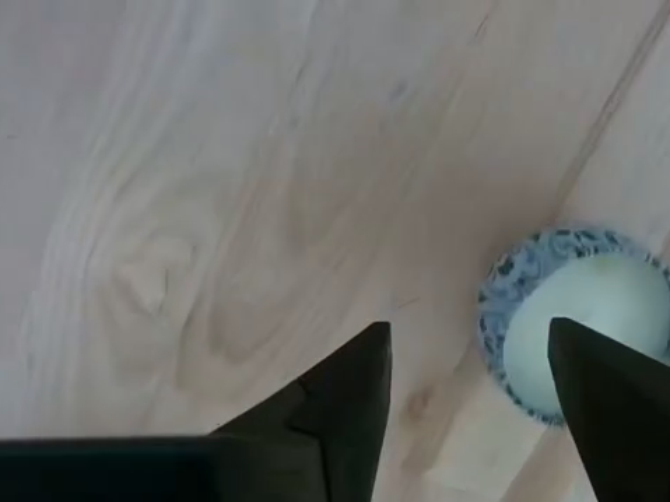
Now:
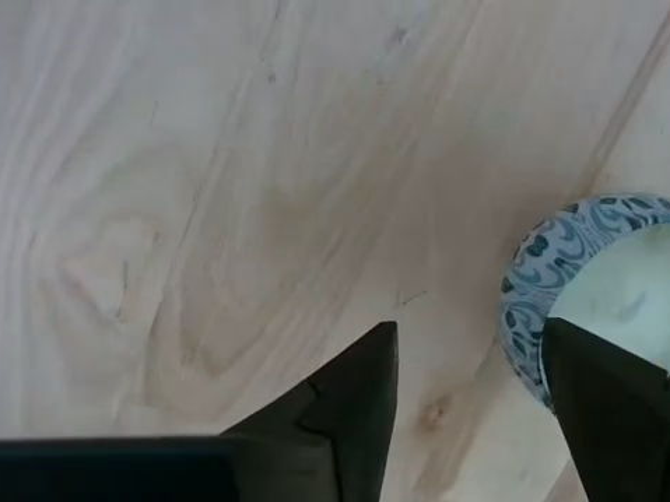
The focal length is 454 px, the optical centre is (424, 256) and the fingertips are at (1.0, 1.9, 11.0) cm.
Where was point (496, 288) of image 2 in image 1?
[473, 299]
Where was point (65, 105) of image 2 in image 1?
[128, 140]
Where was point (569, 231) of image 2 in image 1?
[531, 256]
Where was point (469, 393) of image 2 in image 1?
[449, 386]
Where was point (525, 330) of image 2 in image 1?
[493, 334]
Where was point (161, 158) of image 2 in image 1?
[201, 185]
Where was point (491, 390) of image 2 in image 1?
[468, 384]
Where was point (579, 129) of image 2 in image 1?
[547, 170]
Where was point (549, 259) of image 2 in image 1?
[513, 278]
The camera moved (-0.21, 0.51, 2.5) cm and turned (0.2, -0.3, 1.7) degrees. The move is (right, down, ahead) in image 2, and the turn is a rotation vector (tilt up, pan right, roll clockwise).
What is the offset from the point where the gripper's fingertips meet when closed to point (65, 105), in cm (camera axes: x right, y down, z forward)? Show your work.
Match in image 1: (128, 140)
Lens distortion: small
Corrected for the turn = (128, 140) rotated by (-0.2, 0.3, -1.7) degrees = (128, 151)
Shift in x = 128 - 65 = 63 px
Pixels from centre = 128 - 424 = -296 px
Depth = (focal length * move right - pixels from centre * move ahead) / shift = (454 * (-0.21) - (-296) * 2.5) / 63 = (-95.34 - (-740)) / 63 = 644.66 / 63 = 10.2 cm
Right of the camera = (x - centre x) * depth / focal length = (65 - 424) * 10.2 / 454 = -8.1 cm
Down from the camera = (y - centre y) * depth / focal length = (105 - 256) * 10.2 / 454 = -3.4 cm
Offset = (right, down, depth) - fingertips = (-8.1, -3.4, 10.2) - (1.0, 1.9, 11.0) = (-9.1, -5.3, -0.8) cm
Is that point where the fingertips would close? no
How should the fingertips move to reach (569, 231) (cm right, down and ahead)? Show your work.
Match in image 1: (531, 256)
Lens distortion: small
Corrected for the turn = (531, 256) rotated by (-0.2, 0.3, -1.7) degrees = (533, 254)
Shift in x = 533 - 569 = -36 px
Pixels from centre = 533 - 424 = 109 px
Depth = (focal length * move right - pixels from centre * move ahead) / shift = (454 * (-0.21) - 109 * 2.5) / (-36) = (-95.34 - 272.5) / (-36) = -367.84 / (-36) = 10.2 cm
Right of the camera = (x - centre x) * depth / focal length = (569 - 424) * 10.2 / 454 = 3.3 cm
Down from the camera = (y - centre y) * depth / focal length = (231 - 256) * 10.2 / 454 = -0.6 cm
Offset = (right, down, depth) - fingertips = (3.3, -0.6, 10.2) - (1.0, 1.9, 11.0) = (2.3, -2.5, -0.8) cm
Is that point where the fingertips would close? no
